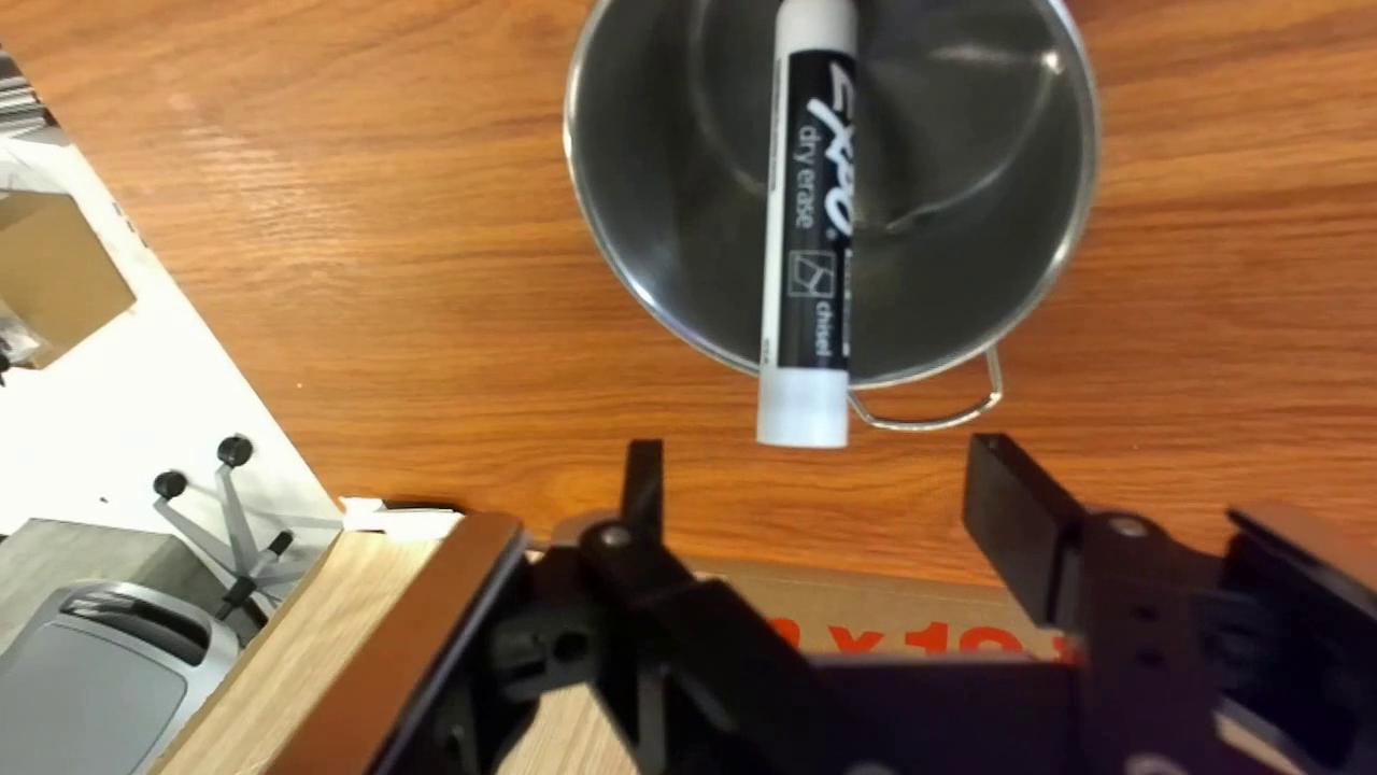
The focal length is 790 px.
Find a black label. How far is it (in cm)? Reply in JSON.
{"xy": [820, 159], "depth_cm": 16.3}
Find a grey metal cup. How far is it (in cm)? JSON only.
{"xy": [977, 111], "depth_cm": 18.9}
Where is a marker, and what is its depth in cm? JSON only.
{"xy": [805, 310], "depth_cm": 16.2}
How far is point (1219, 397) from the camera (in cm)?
22.2
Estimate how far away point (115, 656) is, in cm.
154.0
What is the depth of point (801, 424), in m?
0.16
